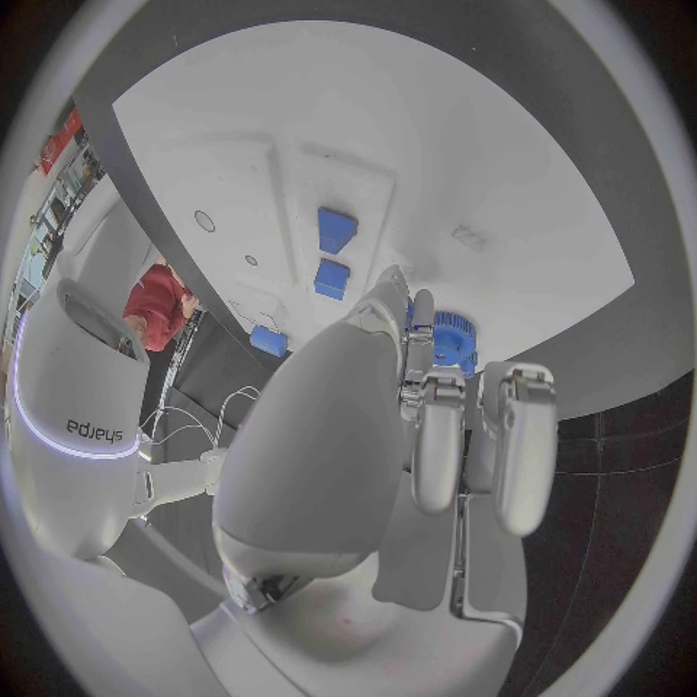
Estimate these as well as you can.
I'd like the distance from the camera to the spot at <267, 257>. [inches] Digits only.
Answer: 6.0
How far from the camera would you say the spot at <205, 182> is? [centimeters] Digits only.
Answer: 9.7
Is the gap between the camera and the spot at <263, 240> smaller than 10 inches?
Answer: yes
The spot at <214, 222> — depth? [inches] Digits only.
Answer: 5.1
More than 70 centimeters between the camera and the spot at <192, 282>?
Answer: no
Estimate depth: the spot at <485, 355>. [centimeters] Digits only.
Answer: 17.6
